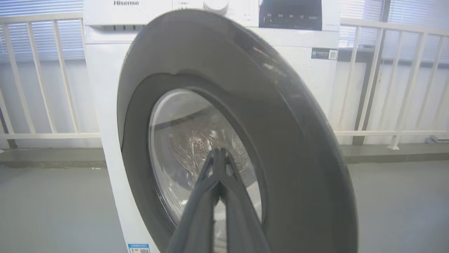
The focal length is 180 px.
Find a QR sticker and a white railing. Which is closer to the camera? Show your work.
QR sticker: pixel (332, 52), depth ≈ 39.6 cm
White railing: pixel (53, 18), depth ≈ 93.1 cm
Comparison: 39.6 < 93.1
Closer: QR sticker
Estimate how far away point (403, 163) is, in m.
1.261
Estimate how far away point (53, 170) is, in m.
1.144
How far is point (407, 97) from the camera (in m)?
1.234
